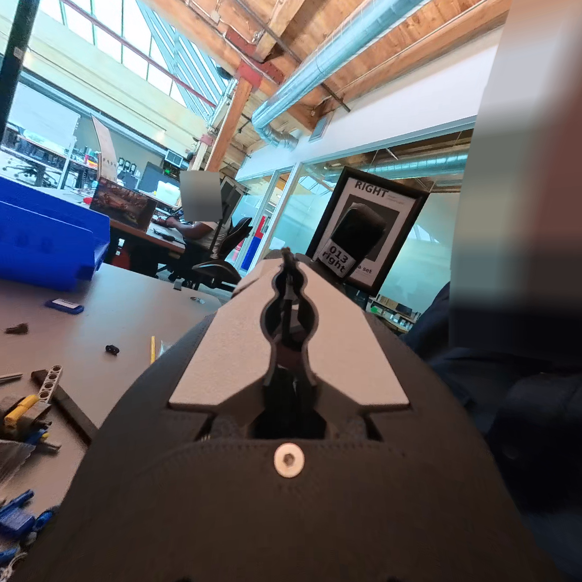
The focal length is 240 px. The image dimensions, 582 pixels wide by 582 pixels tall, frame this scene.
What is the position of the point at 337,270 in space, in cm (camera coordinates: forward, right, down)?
(28.6, 5.5, -2.4)

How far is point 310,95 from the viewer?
3804mm

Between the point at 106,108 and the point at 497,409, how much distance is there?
7262 mm

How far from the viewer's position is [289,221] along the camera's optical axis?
4430 mm

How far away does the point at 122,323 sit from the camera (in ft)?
1.168

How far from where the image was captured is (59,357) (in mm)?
248

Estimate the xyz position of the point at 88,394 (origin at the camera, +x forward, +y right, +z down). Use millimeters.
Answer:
(224, -185, 95)

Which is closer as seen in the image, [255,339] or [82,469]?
[82,469]

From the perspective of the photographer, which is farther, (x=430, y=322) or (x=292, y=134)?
(x=292, y=134)

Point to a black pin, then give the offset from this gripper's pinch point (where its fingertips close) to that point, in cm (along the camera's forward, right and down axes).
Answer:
(112,348), offset (13.4, -21.0, 8.3)

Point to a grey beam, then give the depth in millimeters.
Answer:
(47, 382), 189 millimeters

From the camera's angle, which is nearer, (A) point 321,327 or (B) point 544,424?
(A) point 321,327

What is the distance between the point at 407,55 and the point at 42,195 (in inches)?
142.05

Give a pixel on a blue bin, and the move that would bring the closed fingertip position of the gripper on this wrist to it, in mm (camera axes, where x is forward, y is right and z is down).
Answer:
(47,233), offset (175, -326, -62)

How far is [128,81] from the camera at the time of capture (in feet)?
16.385

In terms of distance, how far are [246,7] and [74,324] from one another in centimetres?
389.9

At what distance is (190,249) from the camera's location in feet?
6.167

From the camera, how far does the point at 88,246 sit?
0.352 meters

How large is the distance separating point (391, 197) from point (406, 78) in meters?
2.919

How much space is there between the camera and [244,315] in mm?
93
